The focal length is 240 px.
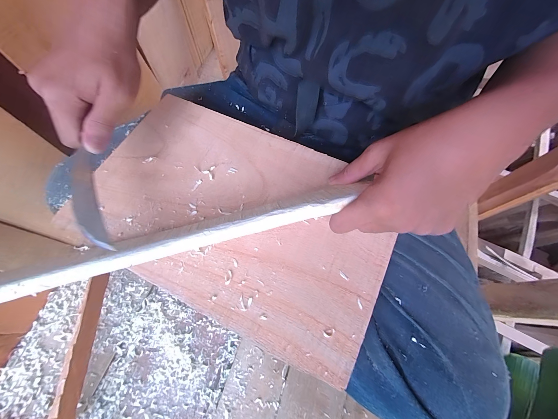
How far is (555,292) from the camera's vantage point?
0.310 metres

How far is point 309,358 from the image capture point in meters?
0.191

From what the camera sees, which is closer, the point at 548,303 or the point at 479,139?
the point at 479,139

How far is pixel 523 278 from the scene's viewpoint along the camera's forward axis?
122.9cm

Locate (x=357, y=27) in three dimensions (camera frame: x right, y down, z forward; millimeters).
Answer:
(63, -146, 189)

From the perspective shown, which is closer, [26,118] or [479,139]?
[479,139]

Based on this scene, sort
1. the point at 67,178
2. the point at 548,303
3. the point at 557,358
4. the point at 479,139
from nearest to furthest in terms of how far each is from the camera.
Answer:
the point at 479,139 < the point at 67,178 < the point at 548,303 < the point at 557,358

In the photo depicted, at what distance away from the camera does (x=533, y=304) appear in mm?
329

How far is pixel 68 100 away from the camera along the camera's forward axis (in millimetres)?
193

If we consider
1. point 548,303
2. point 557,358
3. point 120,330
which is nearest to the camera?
point 548,303

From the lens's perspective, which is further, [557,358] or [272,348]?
[557,358]

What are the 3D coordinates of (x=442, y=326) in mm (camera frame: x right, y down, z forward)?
(141, 100, 202)

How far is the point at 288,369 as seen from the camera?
373 mm

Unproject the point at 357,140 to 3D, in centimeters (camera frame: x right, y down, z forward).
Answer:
(10.6, -9.3, 31.7)

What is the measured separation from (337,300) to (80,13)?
32.6 cm

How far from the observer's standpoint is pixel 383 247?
230 mm

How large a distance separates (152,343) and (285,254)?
0.316 meters

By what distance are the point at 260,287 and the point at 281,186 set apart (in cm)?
10.8

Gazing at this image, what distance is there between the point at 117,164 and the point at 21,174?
16.2 cm

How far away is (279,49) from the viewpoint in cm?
24.4

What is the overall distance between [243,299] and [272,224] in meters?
0.072

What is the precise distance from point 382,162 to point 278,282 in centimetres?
13.8

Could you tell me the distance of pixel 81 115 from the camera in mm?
204
